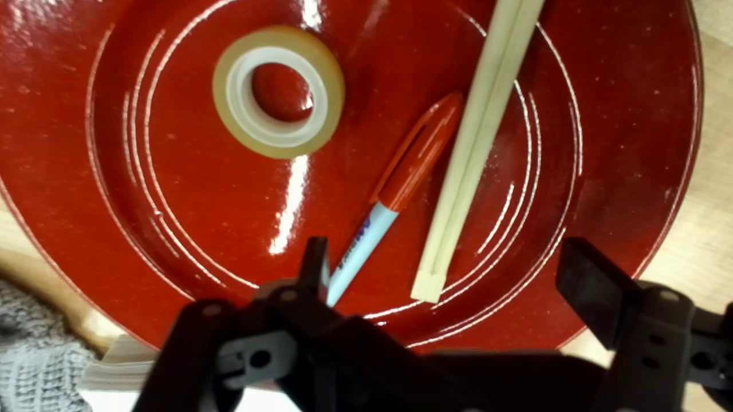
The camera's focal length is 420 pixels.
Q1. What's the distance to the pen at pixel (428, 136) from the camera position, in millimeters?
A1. around 161 millimeters

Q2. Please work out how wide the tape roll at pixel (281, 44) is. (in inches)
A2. around 1.9 inches

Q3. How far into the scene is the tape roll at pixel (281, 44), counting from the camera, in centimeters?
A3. around 13.9 centimeters

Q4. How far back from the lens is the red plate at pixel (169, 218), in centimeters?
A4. around 19.4 centimeters

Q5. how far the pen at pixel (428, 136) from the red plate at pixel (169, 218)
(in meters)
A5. around 0.124 meters

